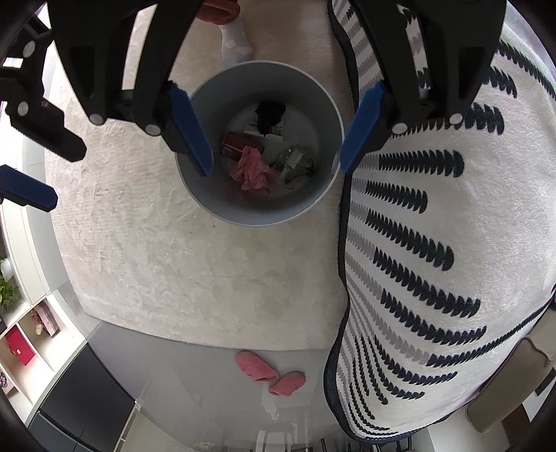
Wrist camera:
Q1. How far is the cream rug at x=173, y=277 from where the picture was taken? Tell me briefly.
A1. Around 63.7 cm.

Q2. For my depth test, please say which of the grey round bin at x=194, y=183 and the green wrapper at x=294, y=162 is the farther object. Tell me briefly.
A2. The green wrapper, by depth.

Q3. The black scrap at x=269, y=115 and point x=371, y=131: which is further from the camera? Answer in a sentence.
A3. The farther one is the black scrap at x=269, y=115.

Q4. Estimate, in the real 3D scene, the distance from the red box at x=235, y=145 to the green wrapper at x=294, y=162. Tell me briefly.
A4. Roughly 14.3 cm in a straight line.

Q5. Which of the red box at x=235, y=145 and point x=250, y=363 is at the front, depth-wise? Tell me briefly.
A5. Closer: the red box at x=235, y=145

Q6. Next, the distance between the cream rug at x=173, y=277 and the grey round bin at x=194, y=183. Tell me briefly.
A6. Around 48.1 cm, point to point.

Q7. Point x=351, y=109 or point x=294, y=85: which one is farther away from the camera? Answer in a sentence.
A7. I think point x=351, y=109.

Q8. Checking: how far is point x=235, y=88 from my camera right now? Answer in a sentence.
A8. It's about 28.8 cm away.

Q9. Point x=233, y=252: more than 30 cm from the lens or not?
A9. yes

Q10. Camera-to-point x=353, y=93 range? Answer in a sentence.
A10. I'd estimate 37.9 cm.

